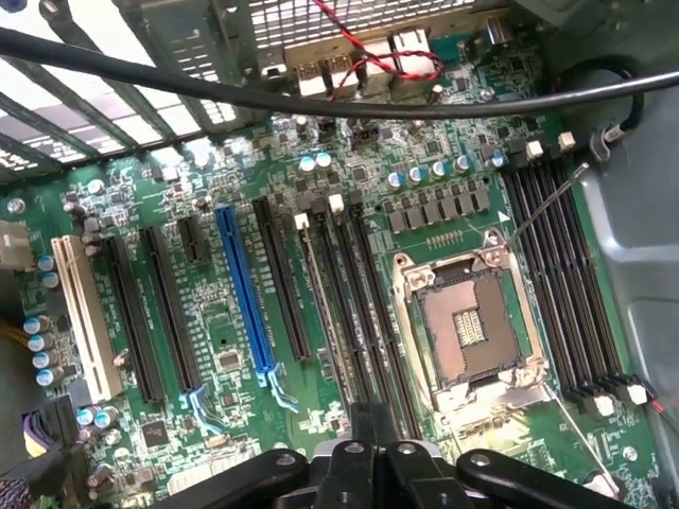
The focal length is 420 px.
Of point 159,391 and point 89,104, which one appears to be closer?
point 89,104

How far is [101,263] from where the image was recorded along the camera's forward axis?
22.5 centimetres

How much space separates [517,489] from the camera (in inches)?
3.32

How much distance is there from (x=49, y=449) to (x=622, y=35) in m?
0.320

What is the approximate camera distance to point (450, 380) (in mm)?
237

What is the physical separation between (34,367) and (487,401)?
247 mm

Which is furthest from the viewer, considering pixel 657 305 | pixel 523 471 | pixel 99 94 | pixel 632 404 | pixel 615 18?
pixel 632 404

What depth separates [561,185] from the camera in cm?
24.3

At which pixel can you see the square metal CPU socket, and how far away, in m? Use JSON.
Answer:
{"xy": [467, 330], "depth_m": 0.241}

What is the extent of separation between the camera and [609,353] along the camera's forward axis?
24.3 centimetres

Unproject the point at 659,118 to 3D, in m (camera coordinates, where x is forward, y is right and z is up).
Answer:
(0.196, 0.152, 0.067)

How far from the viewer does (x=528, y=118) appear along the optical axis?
25.1cm

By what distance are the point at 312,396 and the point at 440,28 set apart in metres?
0.212

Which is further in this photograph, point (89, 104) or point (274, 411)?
point (274, 411)

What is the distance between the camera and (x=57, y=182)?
0.740ft

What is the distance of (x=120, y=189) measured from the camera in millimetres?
229

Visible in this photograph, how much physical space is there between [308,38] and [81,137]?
11.9 centimetres

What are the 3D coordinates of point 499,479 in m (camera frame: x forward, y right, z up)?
(0.087, 0.034, -0.046)
